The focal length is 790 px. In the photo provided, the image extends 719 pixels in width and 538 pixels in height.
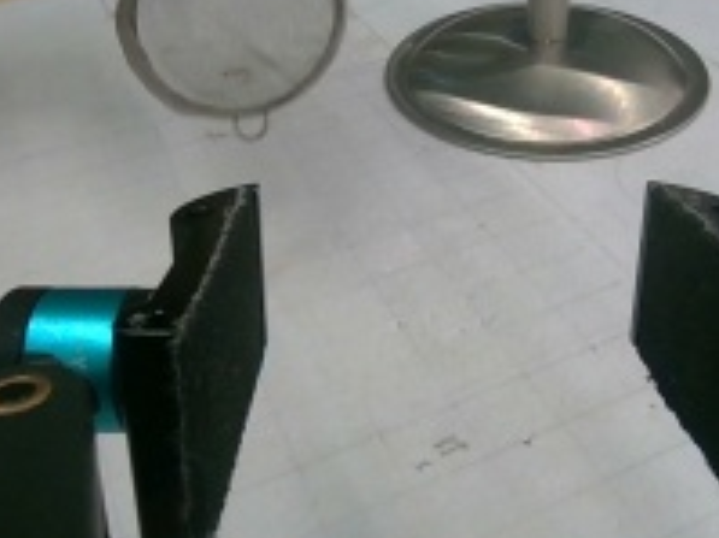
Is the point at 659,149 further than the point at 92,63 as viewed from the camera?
No

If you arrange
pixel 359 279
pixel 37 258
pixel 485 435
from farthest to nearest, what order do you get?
1. pixel 37 258
2. pixel 359 279
3. pixel 485 435

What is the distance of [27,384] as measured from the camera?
0.07m

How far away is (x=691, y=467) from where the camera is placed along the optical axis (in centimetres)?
20.6

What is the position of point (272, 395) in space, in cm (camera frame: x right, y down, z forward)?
(-2.5, 3.7, 23.6)

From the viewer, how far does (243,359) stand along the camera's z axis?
9.7 cm

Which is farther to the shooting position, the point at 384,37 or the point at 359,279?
the point at 384,37

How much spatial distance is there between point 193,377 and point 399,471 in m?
0.14

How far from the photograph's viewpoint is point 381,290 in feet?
0.87

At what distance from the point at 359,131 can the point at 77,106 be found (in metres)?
0.14

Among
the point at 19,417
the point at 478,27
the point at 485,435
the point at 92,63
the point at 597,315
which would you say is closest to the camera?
the point at 19,417

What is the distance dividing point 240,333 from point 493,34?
31.5 cm

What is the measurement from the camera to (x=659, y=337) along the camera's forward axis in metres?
0.10

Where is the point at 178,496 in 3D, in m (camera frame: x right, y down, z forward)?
(-0.017, 0.022, 0.077)

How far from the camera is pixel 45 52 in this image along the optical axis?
16.79 inches

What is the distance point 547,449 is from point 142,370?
0.16 metres

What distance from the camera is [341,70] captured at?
38.3 cm

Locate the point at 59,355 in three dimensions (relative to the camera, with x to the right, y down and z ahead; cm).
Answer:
(-2.9, 0.8, 7.7)

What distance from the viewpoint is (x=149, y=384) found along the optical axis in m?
0.07

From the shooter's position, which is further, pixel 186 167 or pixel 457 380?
pixel 186 167

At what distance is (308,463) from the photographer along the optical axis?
217 mm

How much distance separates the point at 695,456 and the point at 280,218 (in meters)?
0.16
